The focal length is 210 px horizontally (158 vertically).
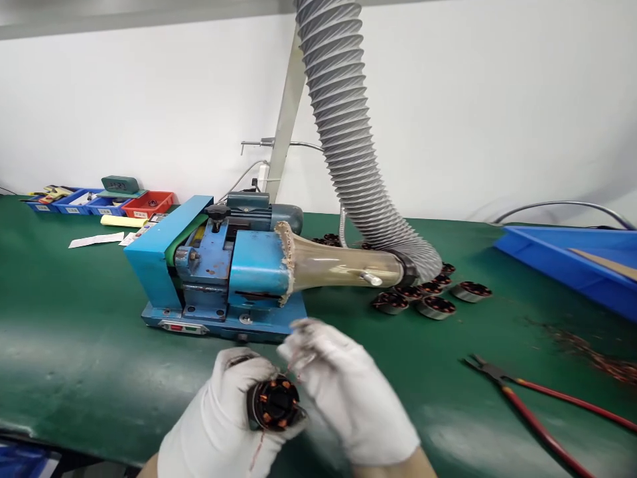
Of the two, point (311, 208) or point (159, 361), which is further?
point (311, 208)

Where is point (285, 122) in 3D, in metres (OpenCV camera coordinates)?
(-0.071, -0.388, 0.539)

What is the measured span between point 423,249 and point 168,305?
0.421m

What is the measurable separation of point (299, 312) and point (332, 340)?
16.7 cm

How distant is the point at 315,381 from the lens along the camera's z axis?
0.720 feet

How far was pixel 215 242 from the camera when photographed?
30.4cm

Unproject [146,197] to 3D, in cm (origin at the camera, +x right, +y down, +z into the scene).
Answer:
(-64.5, -22.6, 64.4)

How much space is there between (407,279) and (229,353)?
0.291m

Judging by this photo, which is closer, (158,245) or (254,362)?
(254,362)

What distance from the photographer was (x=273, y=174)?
0.638 meters

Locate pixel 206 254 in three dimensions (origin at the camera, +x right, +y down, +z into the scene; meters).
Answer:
(-0.153, 0.031, 0.277)

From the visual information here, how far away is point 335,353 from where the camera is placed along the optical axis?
21.4 centimetres

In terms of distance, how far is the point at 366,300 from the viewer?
1.869 ft

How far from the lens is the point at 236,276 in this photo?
251mm

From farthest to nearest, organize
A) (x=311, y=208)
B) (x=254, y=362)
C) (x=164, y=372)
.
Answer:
(x=311, y=208) > (x=164, y=372) > (x=254, y=362)

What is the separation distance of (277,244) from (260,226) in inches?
6.04

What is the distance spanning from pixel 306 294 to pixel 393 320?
162 millimetres

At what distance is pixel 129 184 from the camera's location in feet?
1.884

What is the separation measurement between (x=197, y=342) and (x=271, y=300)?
0.590 ft

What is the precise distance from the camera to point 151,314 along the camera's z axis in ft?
0.877

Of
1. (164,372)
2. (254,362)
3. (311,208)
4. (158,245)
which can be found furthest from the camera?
(311,208)

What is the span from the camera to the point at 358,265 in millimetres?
357

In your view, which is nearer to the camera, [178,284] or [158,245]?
[158,245]
